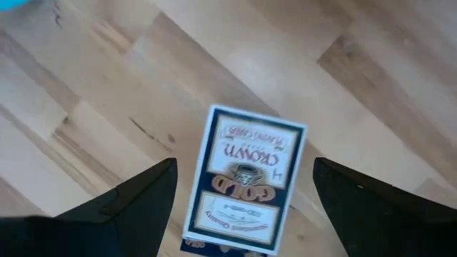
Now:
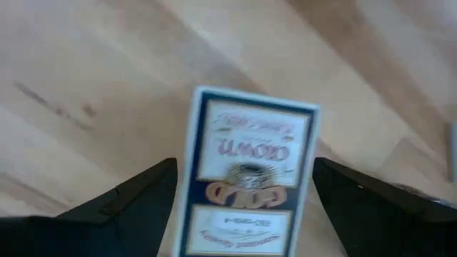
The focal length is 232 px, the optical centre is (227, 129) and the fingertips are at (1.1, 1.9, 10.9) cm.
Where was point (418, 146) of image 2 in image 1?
[443, 186]
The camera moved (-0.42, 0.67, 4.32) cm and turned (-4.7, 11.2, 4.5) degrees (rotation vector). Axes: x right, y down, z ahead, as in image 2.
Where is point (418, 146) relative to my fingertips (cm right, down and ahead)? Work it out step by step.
Match in image 1: (443, 186)
Lens distortion: small
With the camera's turn undone = (443, 186) rotated by (4.7, -11.2, -4.5) degrees = (371, 147)
Parallax in x = 371 - 418 = -47 px
Pixels from centre = 371 - 227 = 144 px
Depth = (focal length · move right - pixels from centre · move ahead) / parallax = (232 · (-0.42) - 144 · 4.32) / (-47) = (-97.44 - 622.08) / (-47) = -719.52 / (-47) = 15.3 cm
Right of the camera ≈ 12.8 cm
Down from the camera ≈ 1.2 cm
Offset = (right, down, depth) - fingertips = (12.8, 1.2, 15.3) - (1.1, 1.9, 10.9) = (11.7, -0.7, 4.4) cm
Is that point where the fingertips would close? no
